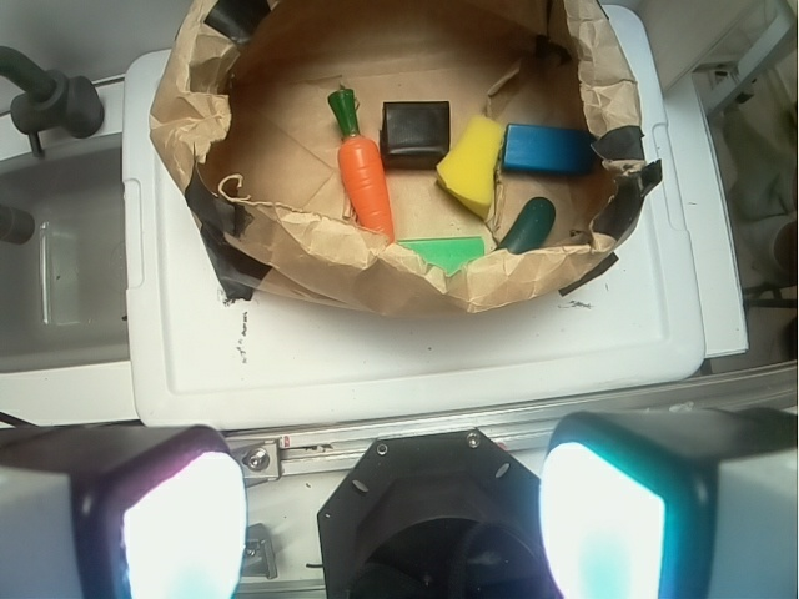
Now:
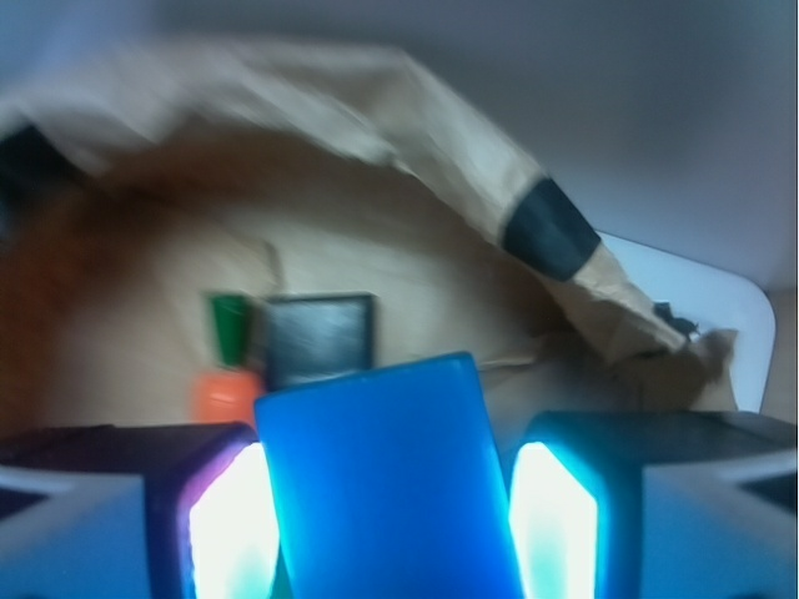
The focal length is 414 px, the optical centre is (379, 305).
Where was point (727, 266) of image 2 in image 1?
[603, 3]
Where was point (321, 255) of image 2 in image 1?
[373, 75]
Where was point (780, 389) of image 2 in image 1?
[664, 50]
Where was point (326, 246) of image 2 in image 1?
[374, 69]
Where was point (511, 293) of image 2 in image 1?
[490, 55]
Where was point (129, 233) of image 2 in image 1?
[249, 107]
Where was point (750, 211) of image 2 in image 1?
out of view
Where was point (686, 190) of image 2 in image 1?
out of view
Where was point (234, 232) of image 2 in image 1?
[315, 82]
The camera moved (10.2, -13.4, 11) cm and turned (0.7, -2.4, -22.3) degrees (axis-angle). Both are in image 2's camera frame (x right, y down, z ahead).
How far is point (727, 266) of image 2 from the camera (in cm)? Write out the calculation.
In image 1: (603, 3)
Lens distortion: too large to triangulate
Depth by eye ~ 19.2 cm
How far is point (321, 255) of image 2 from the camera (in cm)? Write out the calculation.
In image 1: (373, 75)
Lens distortion: small
Corrected for the turn = (373, 75) rotated by (-0.7, 2.4, 22.3) degrees = (477, 99)
Disparity in x = 477 - 321 = 156 px
Pixels from centre = 477 - 379 = 98 px
Depth = (focal length * move right - pixels from centre * move ahead) / disparity = (414 * 10.2 - 98 * 11) / 156 = (4222.8 - 1078) / 156 = 3144.8 / 156 = 20.2 cm
